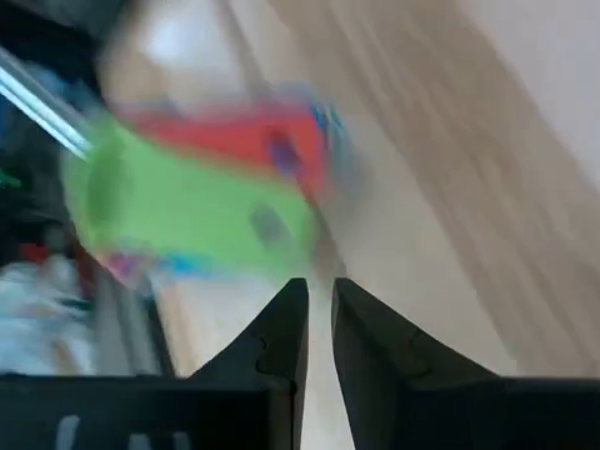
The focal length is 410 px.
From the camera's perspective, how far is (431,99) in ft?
0.51

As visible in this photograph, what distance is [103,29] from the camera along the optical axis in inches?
12.72

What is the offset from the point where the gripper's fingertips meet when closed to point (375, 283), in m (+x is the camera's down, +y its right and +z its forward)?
(0.004, 0.025, 0.057)

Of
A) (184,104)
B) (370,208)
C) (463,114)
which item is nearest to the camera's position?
(463,114)

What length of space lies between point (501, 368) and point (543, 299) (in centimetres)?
2.7

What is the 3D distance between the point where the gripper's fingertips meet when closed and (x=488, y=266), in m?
0.07

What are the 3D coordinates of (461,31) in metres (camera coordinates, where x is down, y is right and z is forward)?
(-0.070, 0.058, 0.148)

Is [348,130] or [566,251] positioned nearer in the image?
[566,251]

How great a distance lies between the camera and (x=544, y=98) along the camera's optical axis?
0.430 feet

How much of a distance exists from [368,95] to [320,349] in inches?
4.42

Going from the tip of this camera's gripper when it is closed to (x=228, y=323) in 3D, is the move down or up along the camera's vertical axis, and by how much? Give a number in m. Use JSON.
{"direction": "down", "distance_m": 0.034}

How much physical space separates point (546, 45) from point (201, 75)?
184mm

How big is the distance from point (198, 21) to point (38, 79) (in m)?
0.13

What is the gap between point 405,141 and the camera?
161 mm

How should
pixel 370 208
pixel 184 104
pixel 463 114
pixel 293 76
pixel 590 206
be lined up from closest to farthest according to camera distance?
pixel 590 206
pixel 463 114
pixel 370 208
pixel 293 76
pixel 184 104

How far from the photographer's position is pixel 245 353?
65mm

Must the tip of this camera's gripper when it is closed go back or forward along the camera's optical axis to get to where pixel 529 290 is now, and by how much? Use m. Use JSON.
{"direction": "forward", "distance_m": 0.022}

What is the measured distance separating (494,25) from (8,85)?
30.3cm

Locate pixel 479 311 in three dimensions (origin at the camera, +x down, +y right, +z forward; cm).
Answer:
(3.0, 6.1, 14.0)

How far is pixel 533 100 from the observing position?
0.13 m

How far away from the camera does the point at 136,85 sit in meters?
0.30

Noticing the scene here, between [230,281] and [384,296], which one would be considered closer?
[384,296]

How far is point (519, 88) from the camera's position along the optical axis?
0.14 m

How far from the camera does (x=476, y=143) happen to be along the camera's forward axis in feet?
0.47

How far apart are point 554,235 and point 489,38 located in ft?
0.23

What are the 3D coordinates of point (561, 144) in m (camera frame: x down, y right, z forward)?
(-0.025, 0.081, 0.127)

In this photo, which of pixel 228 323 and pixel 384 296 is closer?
pixel 384 296
